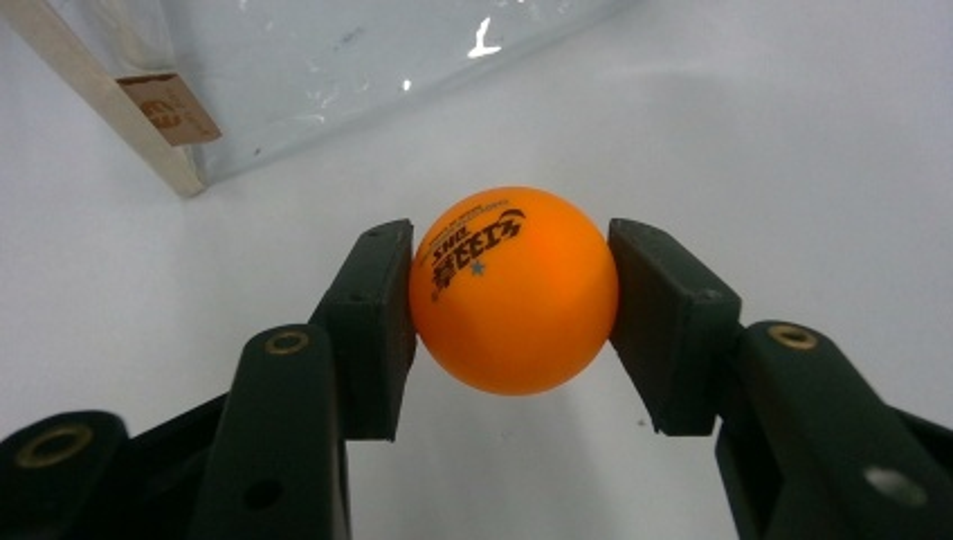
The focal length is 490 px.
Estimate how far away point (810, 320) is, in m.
0.168
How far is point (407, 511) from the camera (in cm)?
16.5
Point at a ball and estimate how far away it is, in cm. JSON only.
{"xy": [513, 282], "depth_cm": 8.6}
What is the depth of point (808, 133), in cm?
18.3
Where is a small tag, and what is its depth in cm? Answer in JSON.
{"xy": [162, 97], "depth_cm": 15.3}
